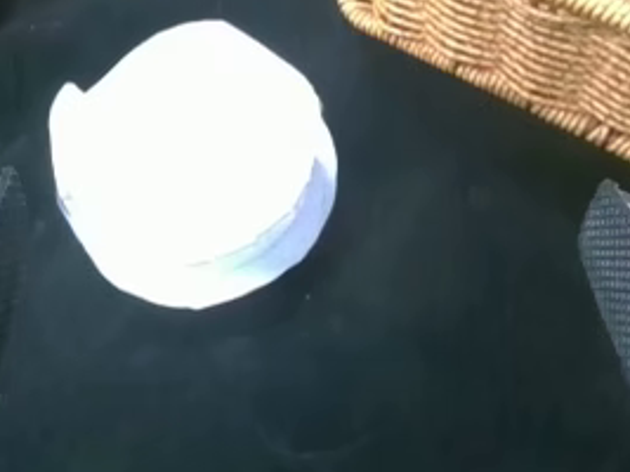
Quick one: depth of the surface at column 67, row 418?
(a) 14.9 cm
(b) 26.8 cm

(b) 26.8 cm

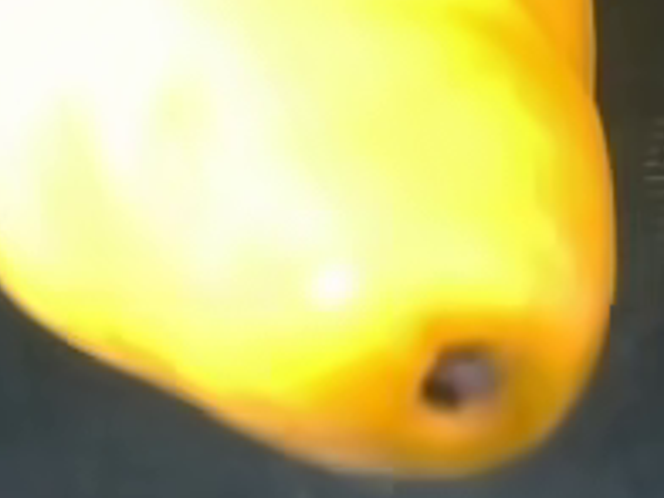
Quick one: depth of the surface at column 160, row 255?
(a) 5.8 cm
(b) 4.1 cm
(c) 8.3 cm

(c) 8.3 cm

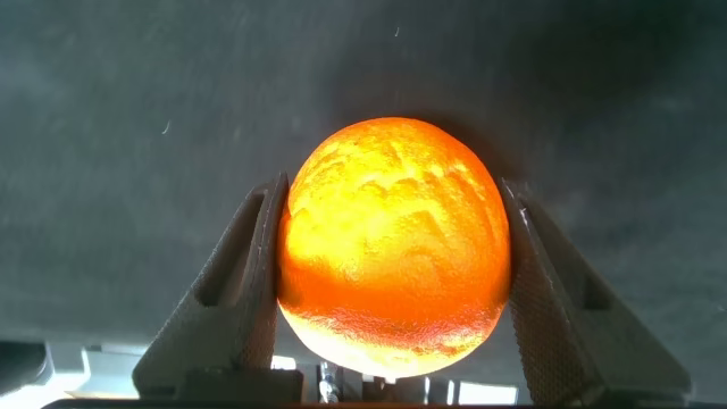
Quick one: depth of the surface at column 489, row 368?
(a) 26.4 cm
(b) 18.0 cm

(a) 26.4 cm

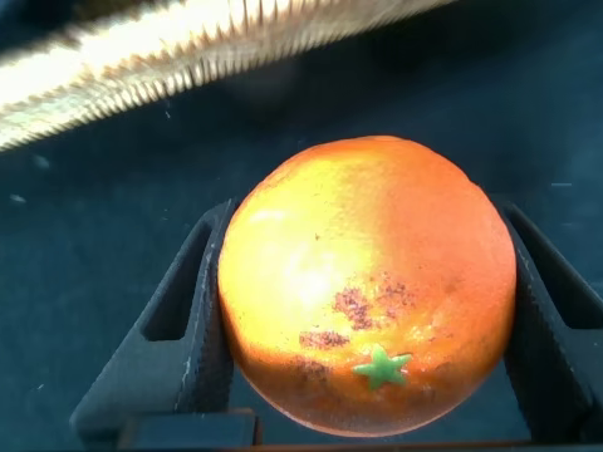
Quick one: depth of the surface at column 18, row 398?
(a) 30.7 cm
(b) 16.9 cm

(b) 16.9 cm

